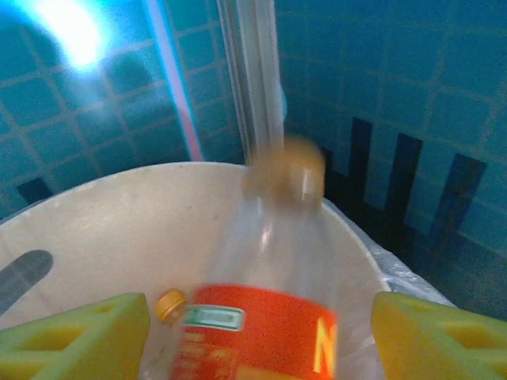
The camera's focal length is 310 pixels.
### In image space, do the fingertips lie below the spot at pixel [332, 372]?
No.

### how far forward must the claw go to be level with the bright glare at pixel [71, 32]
The bright glare at pixel [71, 32] is 18.8cm ahead.

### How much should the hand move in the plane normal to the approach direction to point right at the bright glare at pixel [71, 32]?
The gripper should go 13.8cm to the left and 7.9cm up.

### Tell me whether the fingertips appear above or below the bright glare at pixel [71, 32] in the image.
In the image, the fingertips are below the bright glare at pixel [71, 32].

